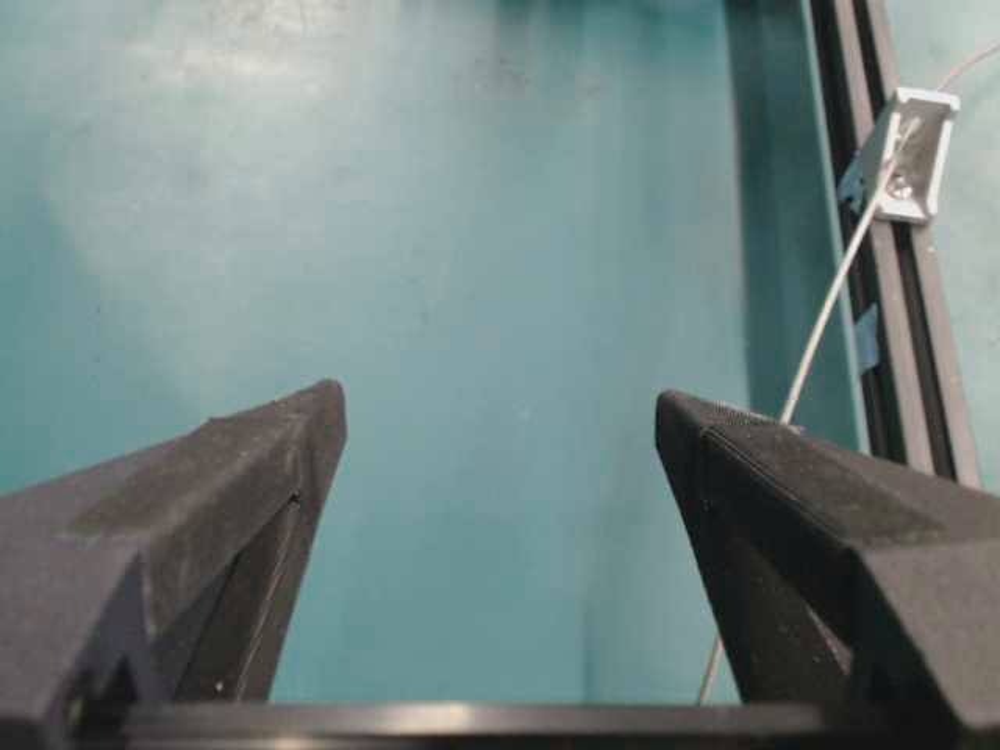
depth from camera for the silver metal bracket 12 inches
